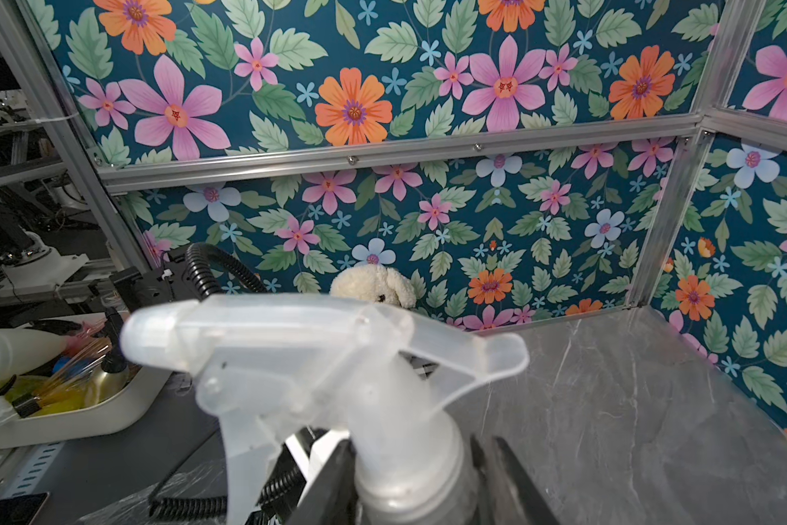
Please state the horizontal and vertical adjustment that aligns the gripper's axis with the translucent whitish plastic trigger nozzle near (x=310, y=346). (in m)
That's 0.024 meters to the left and 0.037 meters up.
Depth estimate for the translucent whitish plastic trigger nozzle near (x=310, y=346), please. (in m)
It's roughly 0.078 meters from the lens.
